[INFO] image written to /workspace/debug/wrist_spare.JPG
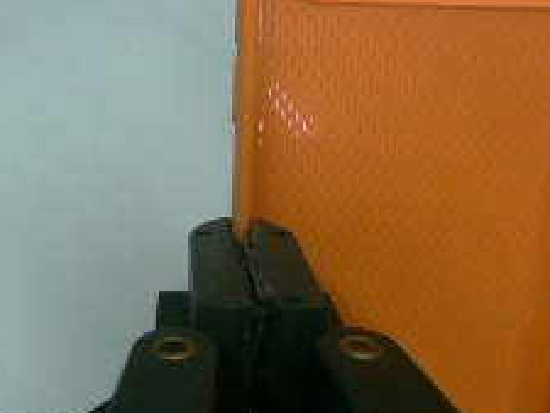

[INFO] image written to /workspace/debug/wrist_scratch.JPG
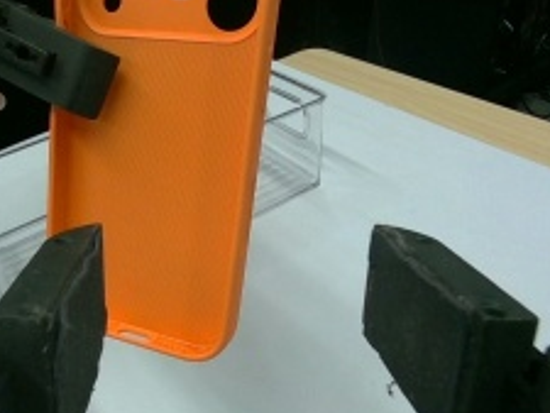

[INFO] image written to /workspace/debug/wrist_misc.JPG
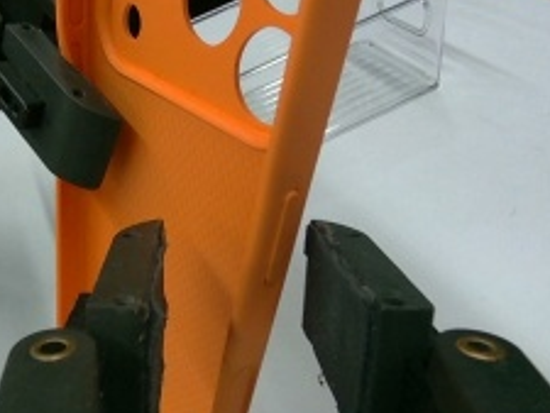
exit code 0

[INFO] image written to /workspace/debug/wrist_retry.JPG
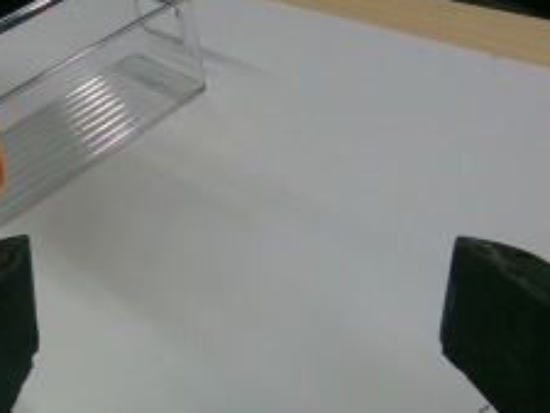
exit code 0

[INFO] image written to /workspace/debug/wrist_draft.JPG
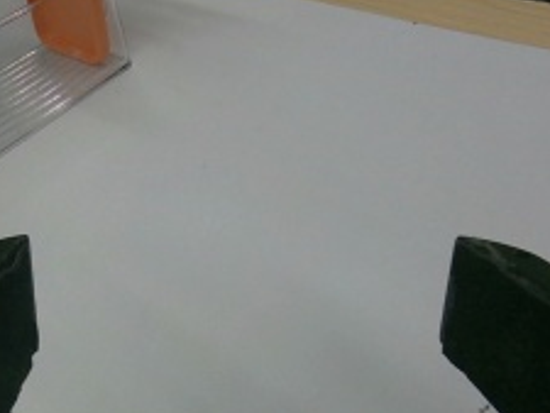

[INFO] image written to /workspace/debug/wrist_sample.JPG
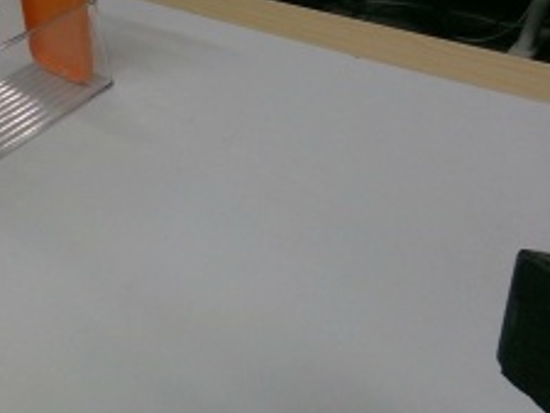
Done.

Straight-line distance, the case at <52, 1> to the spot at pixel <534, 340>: 40.6 cm.
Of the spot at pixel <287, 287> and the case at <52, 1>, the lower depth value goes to the spot at pixel <287, 287>.
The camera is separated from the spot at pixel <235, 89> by 41.8 cm.
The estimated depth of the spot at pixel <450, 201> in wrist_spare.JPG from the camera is 10.3 cm.
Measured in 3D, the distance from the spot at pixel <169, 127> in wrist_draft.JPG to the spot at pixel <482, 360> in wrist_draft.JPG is 26.2 cm.
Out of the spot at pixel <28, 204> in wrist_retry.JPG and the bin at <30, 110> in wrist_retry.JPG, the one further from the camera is the bin at <30, 110> in wrist_retry.JPG.
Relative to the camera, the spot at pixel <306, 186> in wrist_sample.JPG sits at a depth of 33.6 cm.
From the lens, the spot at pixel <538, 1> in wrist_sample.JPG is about 157.0 cm away.
